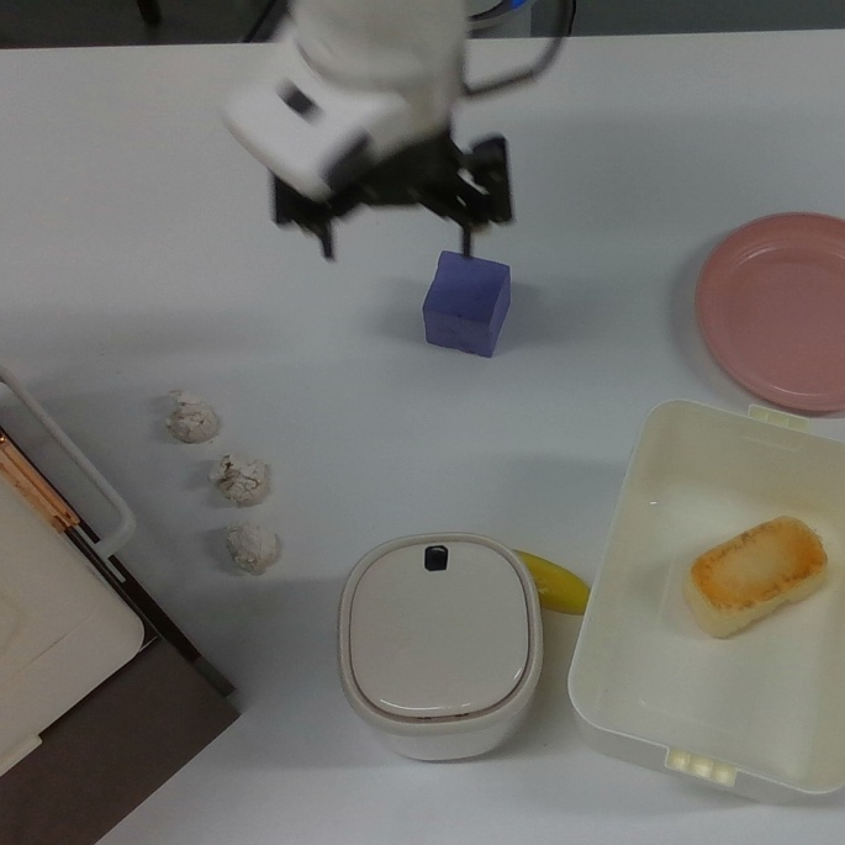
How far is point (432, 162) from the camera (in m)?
0.631
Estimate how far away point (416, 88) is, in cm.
55.3
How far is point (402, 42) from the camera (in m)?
0.526
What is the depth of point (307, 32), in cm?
53.5
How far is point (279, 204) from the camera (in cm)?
68.6
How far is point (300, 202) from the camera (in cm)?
70.5
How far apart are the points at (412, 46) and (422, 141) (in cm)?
8.0
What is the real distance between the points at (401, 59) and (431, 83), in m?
0.027
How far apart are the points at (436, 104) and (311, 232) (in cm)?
18.3
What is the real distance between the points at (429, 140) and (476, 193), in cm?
11.3
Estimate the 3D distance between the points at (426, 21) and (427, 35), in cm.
0.9
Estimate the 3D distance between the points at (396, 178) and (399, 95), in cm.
7.9
